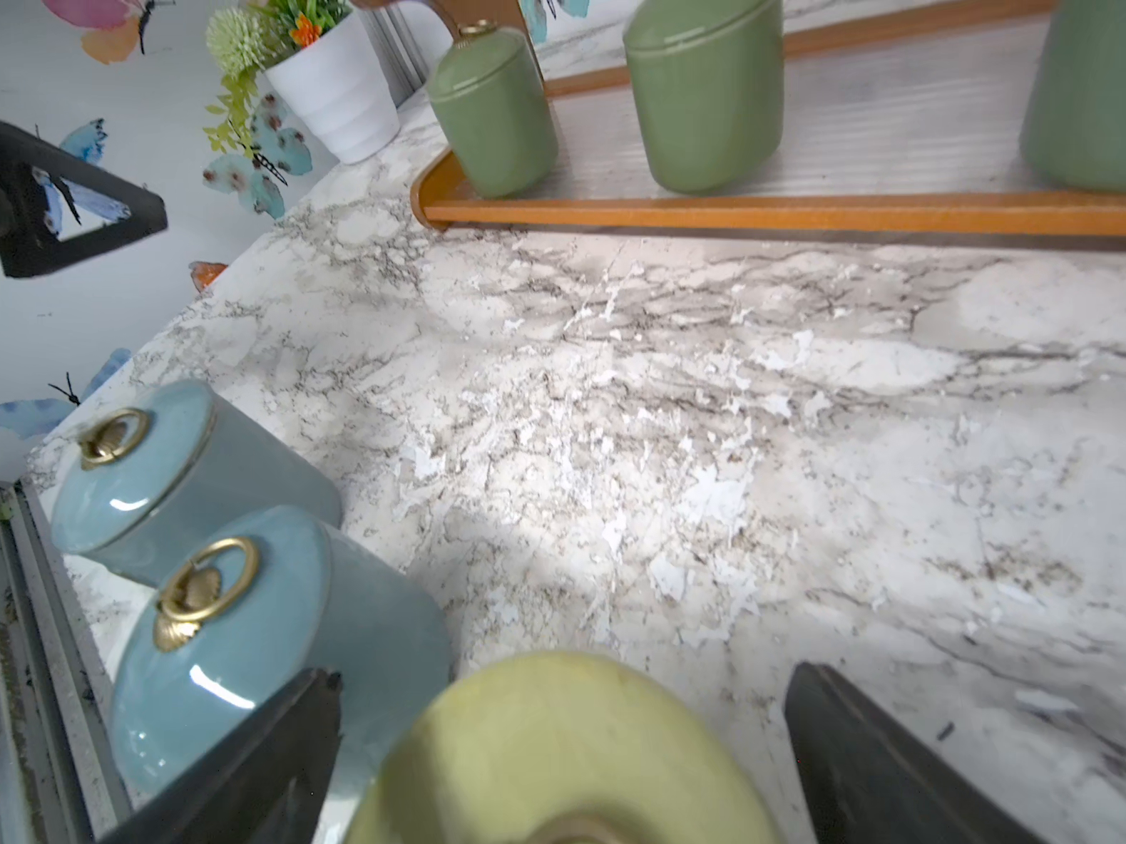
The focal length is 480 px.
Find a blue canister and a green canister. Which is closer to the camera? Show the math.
Blue canister: at (180, 465), depth ≈ 18.6 cm
Green canister: at (488, 102), depth ≈ 30.3 cm
Depths: 18.6 < 30.3
Closer: blue canister
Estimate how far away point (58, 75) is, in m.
0.490
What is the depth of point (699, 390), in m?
0.217
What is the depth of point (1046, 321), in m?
0.176
